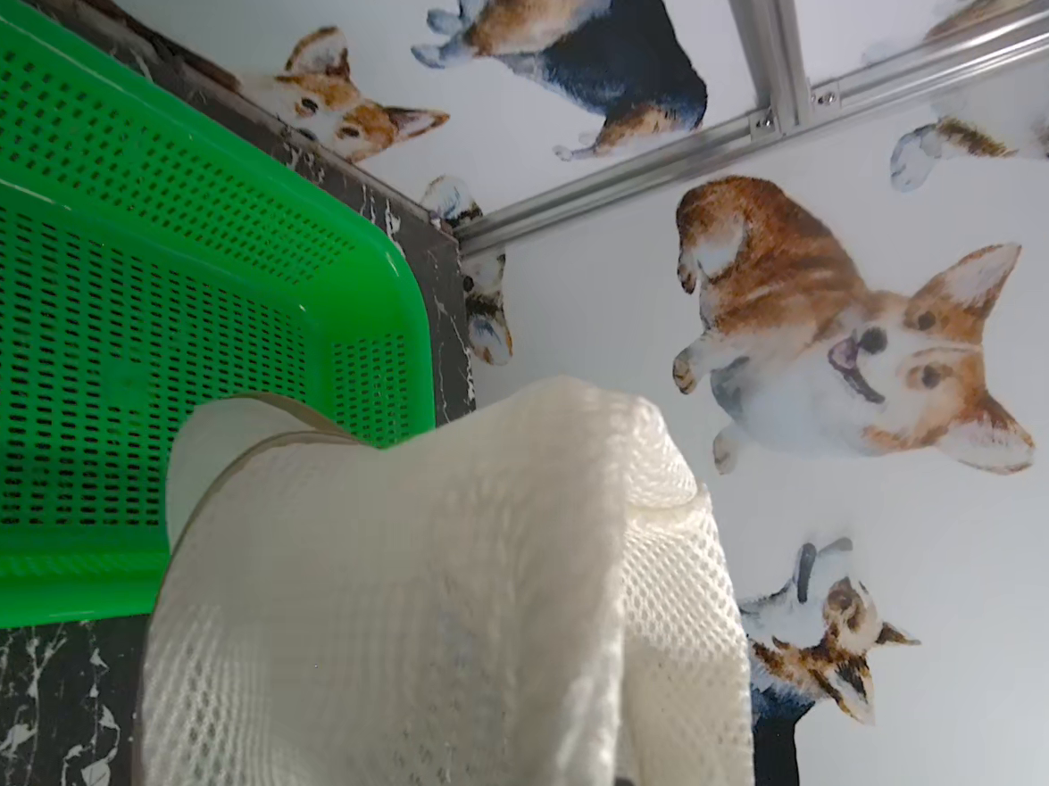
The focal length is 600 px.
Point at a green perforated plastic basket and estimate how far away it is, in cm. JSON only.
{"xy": [46, 266], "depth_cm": 35.4}
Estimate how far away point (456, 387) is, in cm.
72.5
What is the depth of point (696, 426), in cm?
69.4
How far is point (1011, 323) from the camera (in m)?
0.57
